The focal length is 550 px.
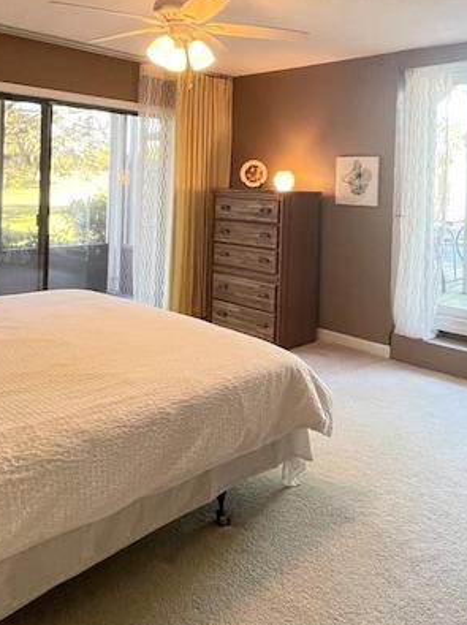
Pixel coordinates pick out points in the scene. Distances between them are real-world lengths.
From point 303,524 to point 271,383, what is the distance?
630 millimetres

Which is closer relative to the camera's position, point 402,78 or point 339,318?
point 402,78

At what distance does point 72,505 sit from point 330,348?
346cm

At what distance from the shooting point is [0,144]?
405 centimetres

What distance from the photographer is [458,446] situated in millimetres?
3244

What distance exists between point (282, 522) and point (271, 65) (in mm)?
3735

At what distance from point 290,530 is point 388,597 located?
0.47m

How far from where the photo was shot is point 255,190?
4.80m

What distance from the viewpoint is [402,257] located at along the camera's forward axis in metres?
4.42

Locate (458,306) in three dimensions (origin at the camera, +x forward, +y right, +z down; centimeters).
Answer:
(443, 176, -10)

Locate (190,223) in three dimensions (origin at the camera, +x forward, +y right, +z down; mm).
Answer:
(5151, -400, -876)

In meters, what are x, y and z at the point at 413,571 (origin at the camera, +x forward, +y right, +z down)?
(2.30, 0.66, 0.90)

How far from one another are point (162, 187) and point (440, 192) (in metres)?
2.38

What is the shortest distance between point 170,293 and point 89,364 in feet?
9.78

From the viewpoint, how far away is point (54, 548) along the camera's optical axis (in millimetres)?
1873

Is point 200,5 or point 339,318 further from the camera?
point 339,318

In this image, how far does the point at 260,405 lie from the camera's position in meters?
2.30

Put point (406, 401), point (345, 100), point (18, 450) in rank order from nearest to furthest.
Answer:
point (18, 450)
point (406, 401)
point (345, 100)

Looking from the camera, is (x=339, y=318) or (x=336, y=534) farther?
(x=339, y=318)

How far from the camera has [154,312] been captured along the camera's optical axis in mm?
3058

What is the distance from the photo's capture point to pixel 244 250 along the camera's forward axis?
4.82 m

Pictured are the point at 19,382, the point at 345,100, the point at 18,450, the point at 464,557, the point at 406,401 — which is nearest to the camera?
the point at 18,450

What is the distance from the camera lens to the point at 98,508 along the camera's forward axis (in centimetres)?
182
